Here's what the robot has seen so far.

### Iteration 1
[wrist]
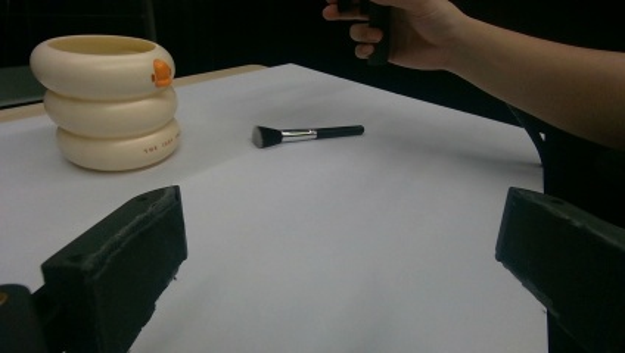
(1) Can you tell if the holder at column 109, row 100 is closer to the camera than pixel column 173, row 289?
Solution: No
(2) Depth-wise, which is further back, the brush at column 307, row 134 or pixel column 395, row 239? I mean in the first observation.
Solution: That would be the brush at column 307, row 134.
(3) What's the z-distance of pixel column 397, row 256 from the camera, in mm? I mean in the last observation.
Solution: Somewhere near 242 mm.

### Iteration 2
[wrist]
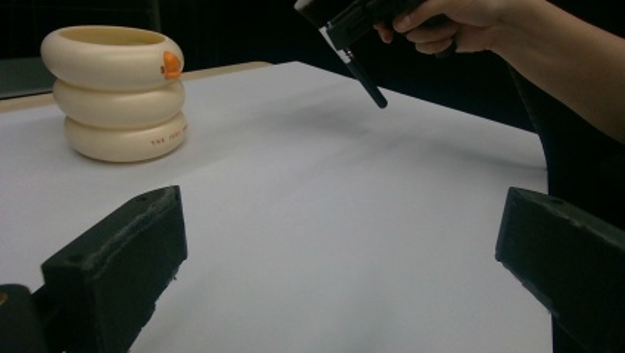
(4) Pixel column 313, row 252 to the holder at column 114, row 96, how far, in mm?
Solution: It's about 197 mm.
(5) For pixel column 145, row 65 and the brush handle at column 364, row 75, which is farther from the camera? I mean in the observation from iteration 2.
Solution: I'd go with the brush handle at column 364, row 75.
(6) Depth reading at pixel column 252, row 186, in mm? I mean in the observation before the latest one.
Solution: It's 295 mm away.
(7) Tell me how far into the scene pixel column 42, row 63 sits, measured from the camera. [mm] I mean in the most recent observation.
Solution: Looks like 1384 mm.
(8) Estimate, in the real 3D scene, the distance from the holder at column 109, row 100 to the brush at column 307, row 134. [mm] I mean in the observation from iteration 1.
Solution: The distance is about 204 mm.
